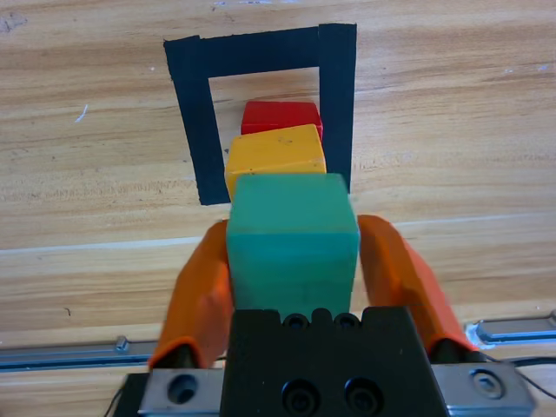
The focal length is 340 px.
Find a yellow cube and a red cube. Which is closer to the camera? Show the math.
Yellow cube: at (275, 155), depth ≈ 14.0 cm
Red cube: at (281, 114), depth ≈ 18.0 cm
Comparison: 14.0 < 18.0
Closer to the camera: yellow cube
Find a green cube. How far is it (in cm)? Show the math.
Location: (292, 244)
Opposite edges: (228, 246), (359, 246)
Span in pixels = 359 − 228 = 131 px
True span ≈ 4.0 cm
Depth = focal length × true span / span in pixels = 340 × 4.0 / 131 = 10.4 cm
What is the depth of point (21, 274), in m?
0.271
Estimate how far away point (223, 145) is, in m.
0.213
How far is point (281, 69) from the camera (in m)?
0.190
